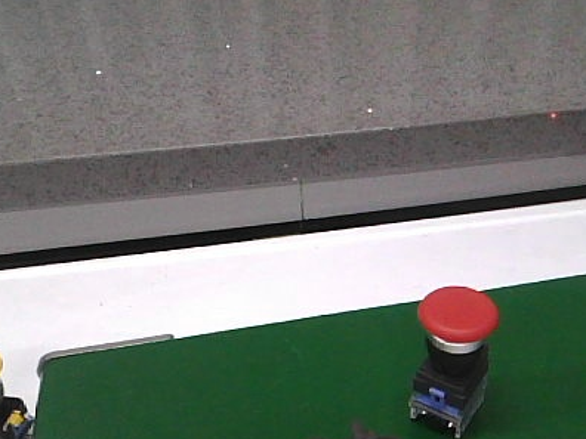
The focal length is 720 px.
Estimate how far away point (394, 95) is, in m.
0.62
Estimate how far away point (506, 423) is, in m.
0.39
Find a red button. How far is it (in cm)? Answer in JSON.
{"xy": [460, 315], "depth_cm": 34.8}
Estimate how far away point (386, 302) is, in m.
0.57
